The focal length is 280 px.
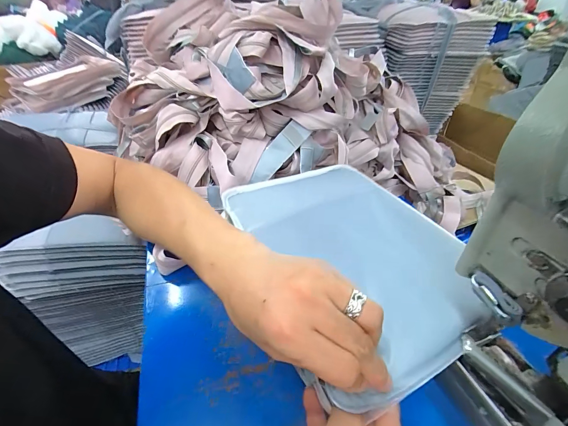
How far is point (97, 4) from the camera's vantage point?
1.943m

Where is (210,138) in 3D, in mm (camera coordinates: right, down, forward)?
(-125, -127, 477)

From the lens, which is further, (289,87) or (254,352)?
(289,87)

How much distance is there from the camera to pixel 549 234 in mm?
147

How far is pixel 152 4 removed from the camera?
69.0 centimetres

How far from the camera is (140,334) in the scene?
789 mm

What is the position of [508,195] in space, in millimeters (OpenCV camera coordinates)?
(129, -10, 160)

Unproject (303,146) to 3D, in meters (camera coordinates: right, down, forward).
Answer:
(0.033, -0.113, 0.471)

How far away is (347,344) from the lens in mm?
181

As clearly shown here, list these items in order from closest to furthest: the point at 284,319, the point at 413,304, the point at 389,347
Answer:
the point at 284,319 → the point at 389,347 → the point at 413,304

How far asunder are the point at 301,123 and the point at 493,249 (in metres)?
0.354

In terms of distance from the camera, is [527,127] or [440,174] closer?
[527,127]

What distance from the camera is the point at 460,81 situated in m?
0.869

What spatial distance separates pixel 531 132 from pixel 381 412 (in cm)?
20.3

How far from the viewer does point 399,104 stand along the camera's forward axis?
55.6 centimetres

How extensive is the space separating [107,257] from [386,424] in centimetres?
62.4

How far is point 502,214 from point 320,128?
350 mm

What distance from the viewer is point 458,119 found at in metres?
1.301

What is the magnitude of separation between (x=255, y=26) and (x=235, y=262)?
1.334ft

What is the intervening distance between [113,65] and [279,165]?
3.172 ft

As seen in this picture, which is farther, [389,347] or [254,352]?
[254,352]

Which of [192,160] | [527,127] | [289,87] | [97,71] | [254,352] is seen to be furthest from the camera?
[97,71]

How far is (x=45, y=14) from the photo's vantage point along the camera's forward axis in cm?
196.0
